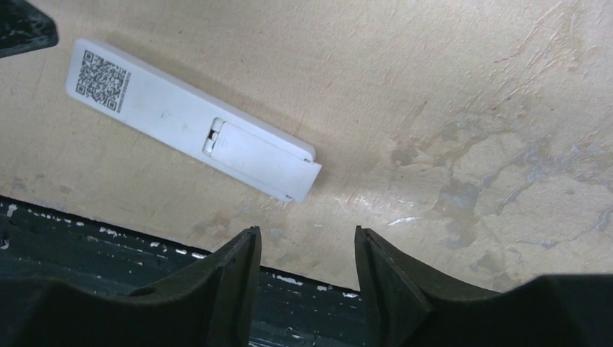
**Question:** Give the lateral move that would center the gripper on the battery cover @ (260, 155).
**Answer:** Relative to the jaws, the side-to-side position of the battery cover is 2.8 cm to the left.

**Question:** What is the Euclidean distance from the gripper fingertips to the square code label?
**Answer:** Distance from the claw tips to the square code label is estimated at 14.6 cm.

